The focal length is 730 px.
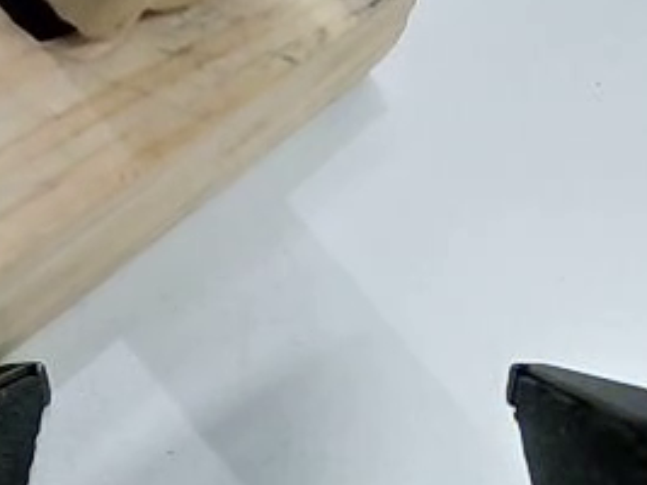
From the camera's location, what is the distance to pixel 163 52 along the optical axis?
102mm

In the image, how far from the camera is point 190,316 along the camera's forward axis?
5.15 inches

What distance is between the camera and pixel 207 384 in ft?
0.415

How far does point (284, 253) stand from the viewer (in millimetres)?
149

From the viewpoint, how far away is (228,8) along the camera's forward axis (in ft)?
0.370

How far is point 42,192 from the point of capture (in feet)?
0.284

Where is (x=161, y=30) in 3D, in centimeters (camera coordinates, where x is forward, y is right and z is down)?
(10.3, -2.2, -2.8)

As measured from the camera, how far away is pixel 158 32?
0.102 m

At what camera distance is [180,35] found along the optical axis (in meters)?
0.105

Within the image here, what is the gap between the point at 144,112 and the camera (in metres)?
0.097

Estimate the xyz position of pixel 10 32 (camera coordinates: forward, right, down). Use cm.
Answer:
(9.0, -3.7, -2.5)
